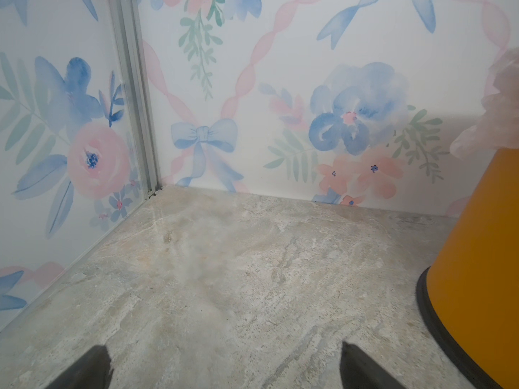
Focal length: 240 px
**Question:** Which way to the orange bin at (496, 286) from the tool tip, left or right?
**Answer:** right

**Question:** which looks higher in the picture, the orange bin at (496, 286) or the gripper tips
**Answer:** the orange bin at (496, 286)

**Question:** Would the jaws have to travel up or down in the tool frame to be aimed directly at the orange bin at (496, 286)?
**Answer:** down

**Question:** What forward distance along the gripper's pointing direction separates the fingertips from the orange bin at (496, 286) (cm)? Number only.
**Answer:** 7.7

